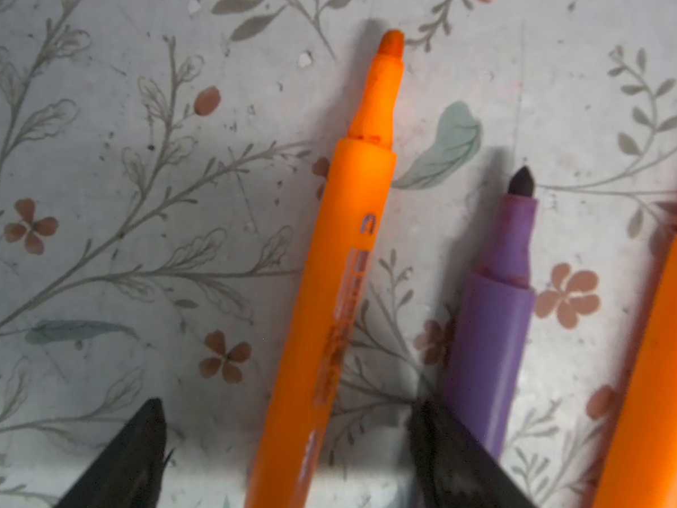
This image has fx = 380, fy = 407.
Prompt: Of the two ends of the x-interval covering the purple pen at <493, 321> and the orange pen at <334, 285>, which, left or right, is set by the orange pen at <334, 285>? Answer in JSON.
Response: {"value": "left"}

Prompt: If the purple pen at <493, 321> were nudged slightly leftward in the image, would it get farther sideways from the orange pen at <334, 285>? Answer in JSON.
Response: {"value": "no"}

